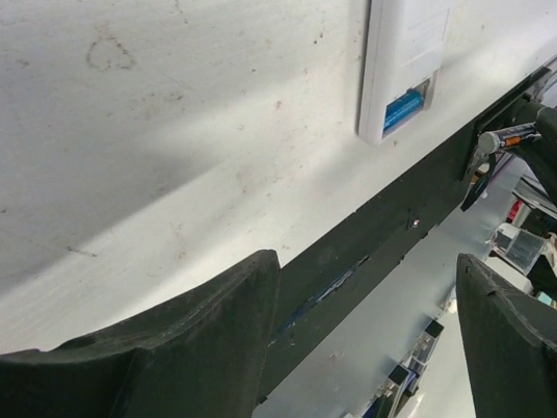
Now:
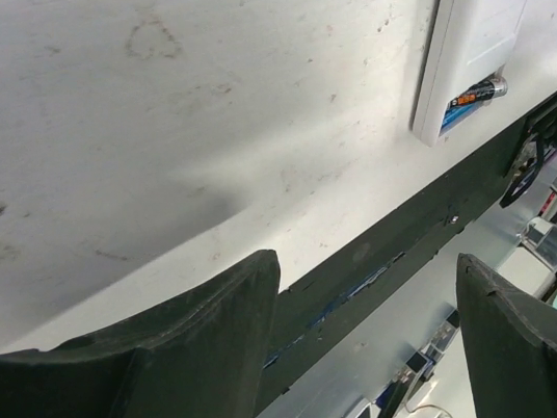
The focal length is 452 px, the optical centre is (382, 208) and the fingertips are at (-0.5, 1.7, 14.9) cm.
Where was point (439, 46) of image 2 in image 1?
[373, 54]
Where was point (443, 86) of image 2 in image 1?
[381, 90]
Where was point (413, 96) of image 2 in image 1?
[355, 101]
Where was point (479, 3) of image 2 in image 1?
[402, 14]
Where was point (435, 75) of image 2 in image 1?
[373, 81]
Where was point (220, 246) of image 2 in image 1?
[185, 246]
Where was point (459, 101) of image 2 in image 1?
[398, 104]
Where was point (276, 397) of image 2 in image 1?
[255, 407]
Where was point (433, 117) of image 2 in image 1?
[375, 119]
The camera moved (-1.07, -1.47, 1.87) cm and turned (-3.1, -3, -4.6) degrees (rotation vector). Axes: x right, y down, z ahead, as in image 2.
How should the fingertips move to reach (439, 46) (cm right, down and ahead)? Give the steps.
Match in image 1: (373, 54)
Lens distortion: small
Corrected for the turn = (373, 54) rotated by (3.1, 3, 4.6) degrees = (410, 27)
Shift in x = 410 - 439 = -29 px
Pixels from centre = 410 - 382 = 28 px
Depth = (focal length · move right - pixels from centre · move ahead) / shift = (452 · (-1.07) - 28 · 1.87) / (-29) = (-483.64 - 52.36) / (-29) = -536 / (-29) = 18.5 cm
Right of the camera = (x - centre x) · depth / focal length = (439 - 382) · 18.5 / 452 = 2.3 cm
Down from the camera = (y - centre y) · depth / focal length = (46 - 208) · 18.5 / 452 = -6.6 cm
From the fingertips = (right, down, depth) - fingertips = (2.3, -6.6, 18.5) - (-0.5, 1.7, 14.9) = (2.8, -8.3, 3.6) cm
Between the fingers? no
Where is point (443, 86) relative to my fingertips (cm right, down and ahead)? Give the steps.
Match in image 1: (381, 90)
Lens distortion: small
Corrected for the turn = (381, 90) rotated by (3.1, 3, 4.6) degrees = (415, 65)
Shift in x = 415 - 443 = -28 px
Pixels from centre = 415 - 382 = 33 px
Depth = (focal length · move right - pixels from centre · move ahead) / shift = (452 · (-1.07) - 33 · 1.87) / (-28) = (-483.64 - 61.71) / (-28) = -545.35 / (-28) = 19.5 cm
Right of the camera = (x - centre x) · depth / focal length = (443 - 382) · 19.5 / 452 = 2.6 cm
Down from the camera = (y - centre y) · depth / focal length = (86 - 208) · 19.5 / 452 = -5.3 cm
From the fingertips = (right, down, depth) - fingertips = (2.6, -5.3, 19.5) - (-0.5, 1.7, 14.9) = (3.1, -7.0, 4.6) cm
Between the fingers? no
